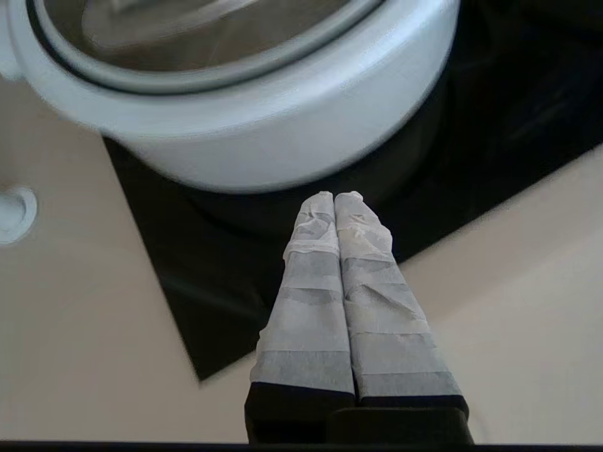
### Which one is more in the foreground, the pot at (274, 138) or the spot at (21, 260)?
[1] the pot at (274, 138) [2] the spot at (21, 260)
[1] the pot at (274, 138)

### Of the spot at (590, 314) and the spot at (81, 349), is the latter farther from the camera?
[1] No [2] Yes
[2] Yes

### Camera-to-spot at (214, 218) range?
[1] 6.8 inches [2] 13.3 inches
[2] 13.3 inches

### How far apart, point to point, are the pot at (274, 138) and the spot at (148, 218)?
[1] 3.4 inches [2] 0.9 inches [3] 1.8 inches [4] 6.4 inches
[4] 6.4 inches

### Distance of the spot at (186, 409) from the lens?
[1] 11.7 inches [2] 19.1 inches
[1] 11.7 inches

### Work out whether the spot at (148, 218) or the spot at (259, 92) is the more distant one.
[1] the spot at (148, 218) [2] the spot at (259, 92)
[1] the spot at (148, 218)

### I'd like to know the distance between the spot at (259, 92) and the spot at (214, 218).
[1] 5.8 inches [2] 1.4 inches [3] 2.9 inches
[1] 5.8 inches

